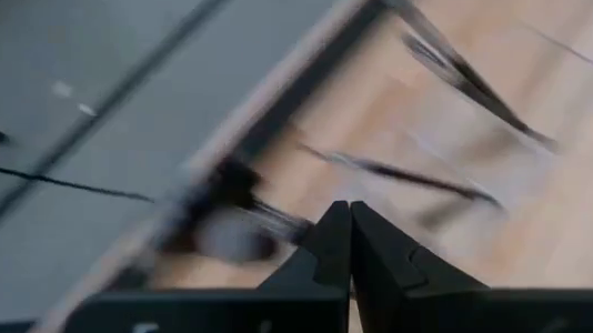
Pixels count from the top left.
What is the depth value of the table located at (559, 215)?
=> 21.8 cm.
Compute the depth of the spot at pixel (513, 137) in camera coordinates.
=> 24.0 cm.
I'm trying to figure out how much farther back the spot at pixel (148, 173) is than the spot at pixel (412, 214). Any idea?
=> 106.3 cm.
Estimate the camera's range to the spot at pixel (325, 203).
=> 25.0 cm.
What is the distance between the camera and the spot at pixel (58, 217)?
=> 131.5 cm.
